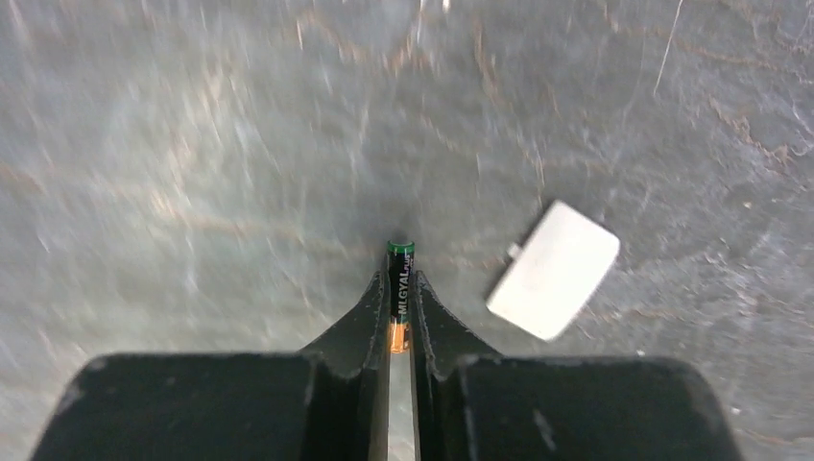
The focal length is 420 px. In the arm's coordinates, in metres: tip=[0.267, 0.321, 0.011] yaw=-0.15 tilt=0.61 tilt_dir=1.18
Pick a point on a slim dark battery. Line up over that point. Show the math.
Slim dark battery: pixel (400, 279)
Going straight down, the gripper lands at: (398, 273)
Gap right in the image ≈ -0.002 m
Gap up in the image ≈ 0.005 m
Image right, in the arm's axes = (cos(yaw), sin(yaw)) = (cos(-0.15), sin(-0.15)) = (0.989, -0.149)
Image up, in the arm's axes = (-sin(yaw), cos(yaw)) = (0.149, 0.989)
Move = gap right * image right + gap up * image up = -0.002 * (0.989, -0.149) + 0.005 * (0.149, 0.989) = (-0.001, 0.005) m
Goal = tip + move = (0.267, 0.321) + (-0.001, 0.005) = (0.266, 0.326) m
Distance to move = sqrt((-0.001)^2 + 0.005^2) = 0.005 m
Lined up to begin with (within 0.02 m)? 0.005 < 0.02, so yes
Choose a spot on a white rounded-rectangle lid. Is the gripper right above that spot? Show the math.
White rounded-rectangle lid: pixel (553, 282)
Going straight down, the gripper lands at: (398, 273)
Gap right in the image ≈ 0.061 m
Gap up in the image ≈ -0.006 m
Image right, in the arm's axes = (cos(yaw), sin(yaw)) = (cos(-0.15), sin(-0.15)) = (0.989, -0.149)
Image up, in the arm's axes = (-sin(yaw), cos(yaw)) = (0.149, 0.989)
Move = gap right * image right + gap up * image up = 0.061 * (0.989, -0.149) + (-0.006) * (0.149, 0.989) = (0.059, -0.015) m
Goal = tip + move = (0.267, 0.321) + (0.059, -0.015) = (0.326, 0.306) m
Distance to move = sqrt(0.059^2 + (-0.015)^2) = 0.061 m
Lined up (within 0.02 m)? 0.061 >= 0.02, so no
